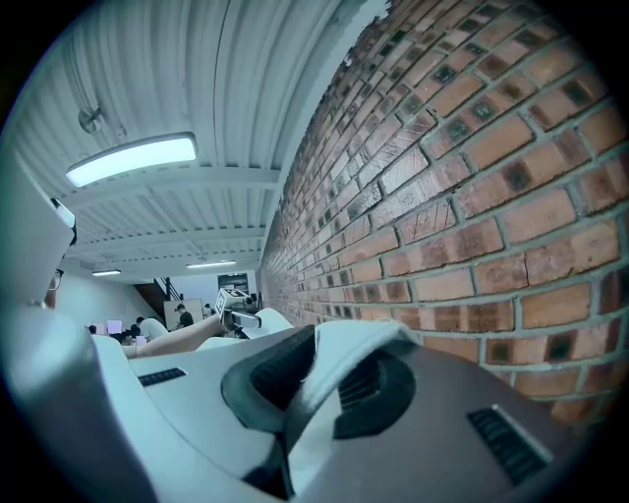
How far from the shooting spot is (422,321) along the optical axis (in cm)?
24.8

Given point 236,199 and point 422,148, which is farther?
point 236,199

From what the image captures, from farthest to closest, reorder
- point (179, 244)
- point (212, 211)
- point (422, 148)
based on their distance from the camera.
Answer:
point (179, 244) > point (212, 211) > point (422, 148)

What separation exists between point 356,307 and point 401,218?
0.293m

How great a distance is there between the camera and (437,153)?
0.631 feet

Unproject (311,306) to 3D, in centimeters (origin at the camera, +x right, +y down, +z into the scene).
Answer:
(-3.6, 27.8, 77.8)

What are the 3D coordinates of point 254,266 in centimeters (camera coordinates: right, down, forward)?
(-178.5, 33.9, 396.4)

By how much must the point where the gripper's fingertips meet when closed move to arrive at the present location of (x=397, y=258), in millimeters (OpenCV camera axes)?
(182, -44, 197)

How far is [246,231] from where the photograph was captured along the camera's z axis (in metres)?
2.607

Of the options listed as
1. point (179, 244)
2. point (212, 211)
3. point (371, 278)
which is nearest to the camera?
point (371, 278)

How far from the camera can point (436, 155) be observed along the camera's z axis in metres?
0.195

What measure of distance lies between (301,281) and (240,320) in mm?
591

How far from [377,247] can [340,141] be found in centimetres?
38.7

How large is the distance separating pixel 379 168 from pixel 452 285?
29.9 centimetres

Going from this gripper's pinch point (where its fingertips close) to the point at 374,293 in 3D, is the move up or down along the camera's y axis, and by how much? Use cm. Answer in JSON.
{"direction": "down", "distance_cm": 4.8}

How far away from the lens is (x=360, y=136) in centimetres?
35.5

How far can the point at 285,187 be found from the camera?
1.092 m

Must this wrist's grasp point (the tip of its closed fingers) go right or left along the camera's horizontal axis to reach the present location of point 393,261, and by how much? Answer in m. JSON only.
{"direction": "right", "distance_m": 0.178}

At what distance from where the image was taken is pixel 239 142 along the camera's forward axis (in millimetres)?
1030

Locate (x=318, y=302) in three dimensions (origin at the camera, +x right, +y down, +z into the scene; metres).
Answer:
(0.006, 0.227, 0.690)

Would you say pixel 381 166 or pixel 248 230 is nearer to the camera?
pixel 381 166

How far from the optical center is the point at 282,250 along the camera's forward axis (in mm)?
1282

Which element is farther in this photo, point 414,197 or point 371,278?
point 371,278

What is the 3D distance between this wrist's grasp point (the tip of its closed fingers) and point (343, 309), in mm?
436

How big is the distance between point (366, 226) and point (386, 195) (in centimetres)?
9.8

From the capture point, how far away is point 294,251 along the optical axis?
97.8 cm

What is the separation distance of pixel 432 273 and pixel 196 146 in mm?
1225
